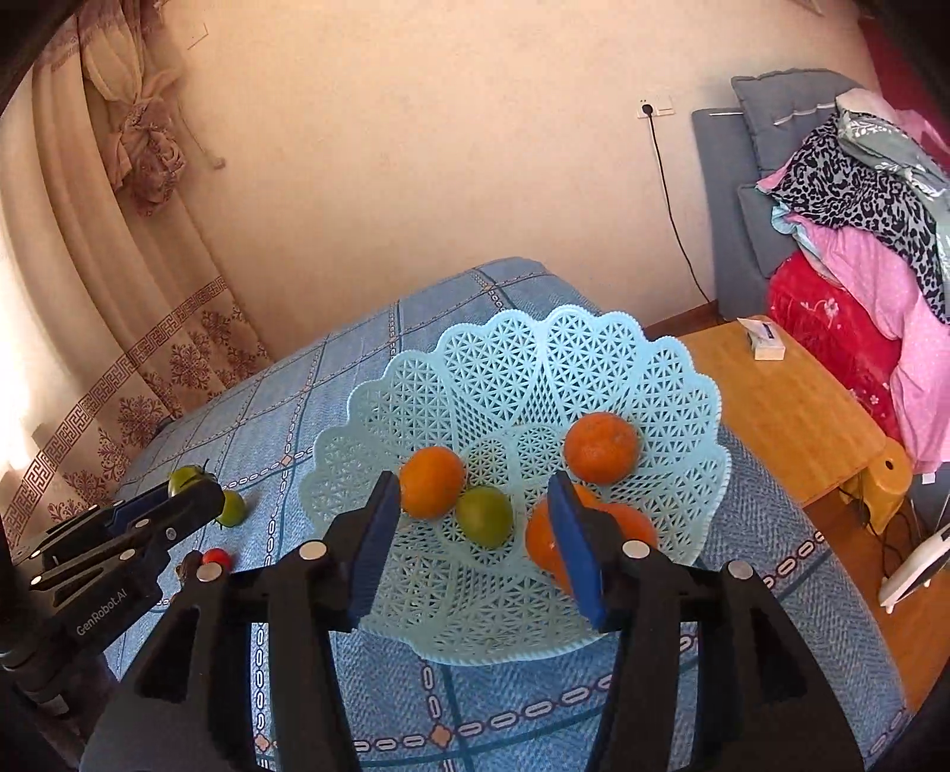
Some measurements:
<question>To bring the small green tomato at column 484, row 515 into the middle of the view after focusing on the small red fruit at column 217, row 556, should I tell the operator to pan left or right?
A) right B) left</question>
<answer>A)</answer>
<question>Should I advise someone starting from the small green tomato at column 484, row 515 to search to the right in the image for the small red fruit at column 217, row 556?
A) no B) yes</question>
<answer>A)</answer>
